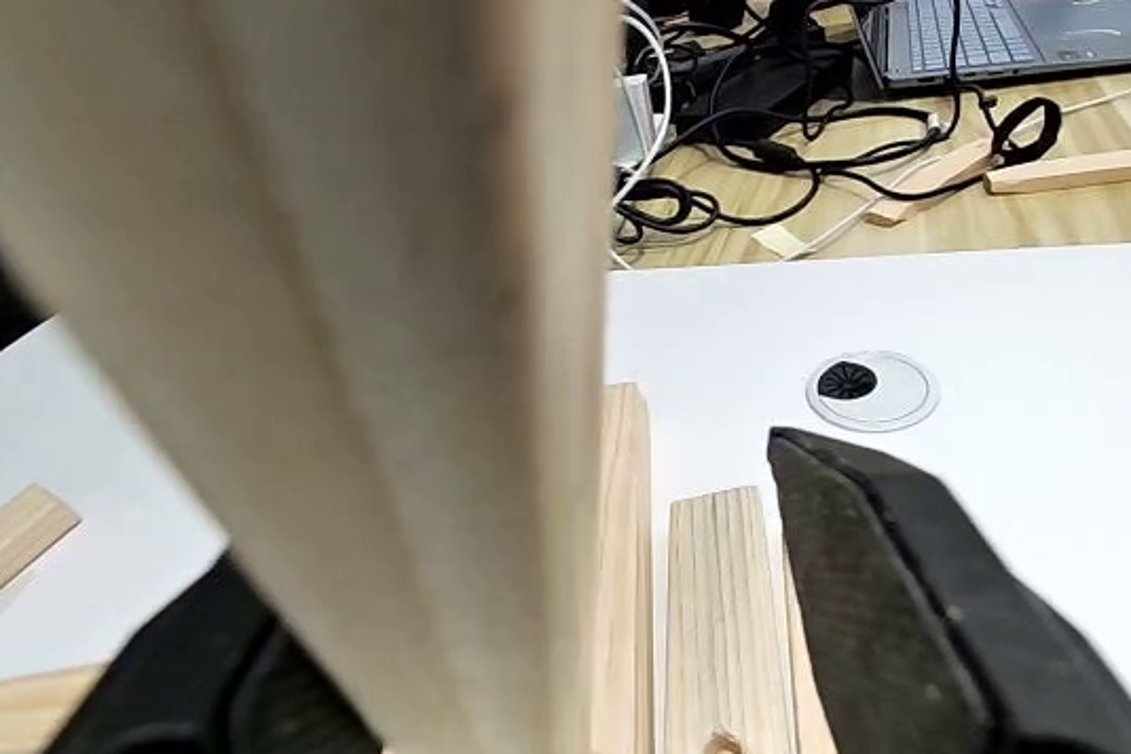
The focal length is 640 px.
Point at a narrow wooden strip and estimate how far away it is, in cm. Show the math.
Position in the image: (728, 717)
Edge pixels: (666, 681), (785, 681)
Size in pixels = 785 - 666 = 119 px
True size ~ 3.3 cm
Distance from the camera = focal length * true size / size in pixels = 640 * 3.3 / 119 = 17.7 cm
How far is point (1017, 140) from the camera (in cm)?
40.3
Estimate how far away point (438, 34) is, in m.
0.04
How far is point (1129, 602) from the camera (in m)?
0.19
